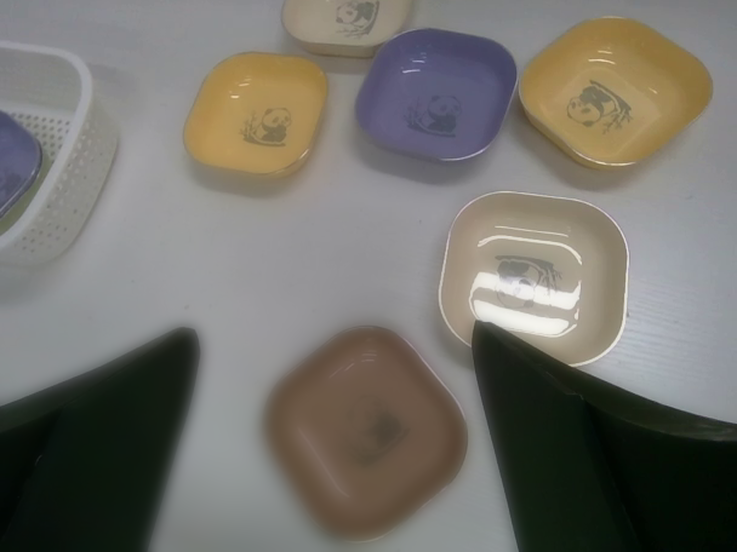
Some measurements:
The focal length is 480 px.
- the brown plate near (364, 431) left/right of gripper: right
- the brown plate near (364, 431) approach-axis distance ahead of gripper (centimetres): 7
